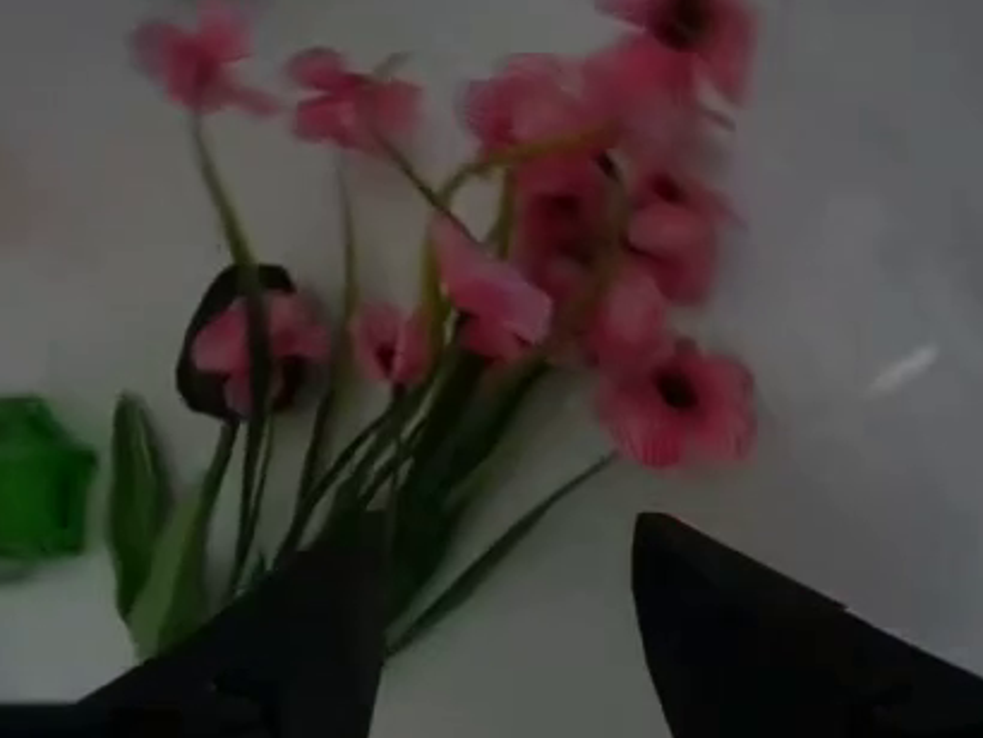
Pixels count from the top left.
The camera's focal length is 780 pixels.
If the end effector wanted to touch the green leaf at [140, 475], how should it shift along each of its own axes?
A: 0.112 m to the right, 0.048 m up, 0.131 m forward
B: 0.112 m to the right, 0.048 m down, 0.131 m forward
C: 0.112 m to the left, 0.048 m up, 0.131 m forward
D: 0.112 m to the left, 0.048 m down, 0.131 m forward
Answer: D: 0.112 m to the left, 0.048 m down, 0.131 m forward
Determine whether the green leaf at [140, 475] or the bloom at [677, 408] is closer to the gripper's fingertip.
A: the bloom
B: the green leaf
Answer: A: the bloom
